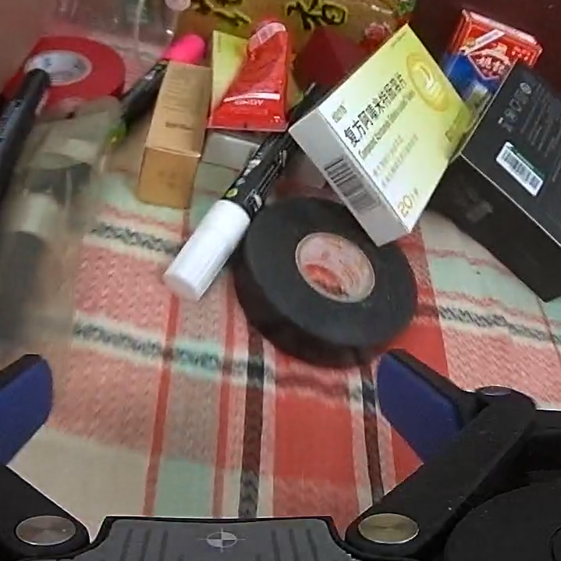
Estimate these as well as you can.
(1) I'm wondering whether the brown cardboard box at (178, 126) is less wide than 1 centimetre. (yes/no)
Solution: No.
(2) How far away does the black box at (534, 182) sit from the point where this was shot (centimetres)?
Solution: About 26.9 centimetres.
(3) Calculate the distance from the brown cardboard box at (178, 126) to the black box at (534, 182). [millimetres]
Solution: About 182 millimetres.
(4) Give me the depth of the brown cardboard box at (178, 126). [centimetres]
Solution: About 25.6 centimetres.
